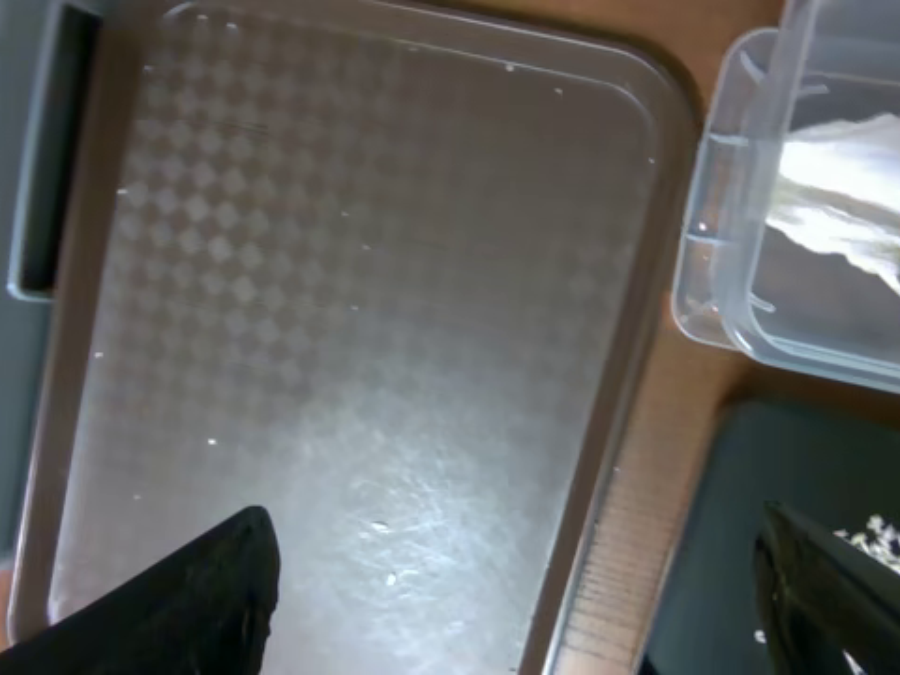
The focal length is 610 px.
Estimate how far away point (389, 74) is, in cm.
29.6
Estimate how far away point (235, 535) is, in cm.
8.2
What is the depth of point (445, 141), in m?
0.295
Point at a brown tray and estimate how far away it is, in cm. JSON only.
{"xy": [377, 199], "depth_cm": 30.3}
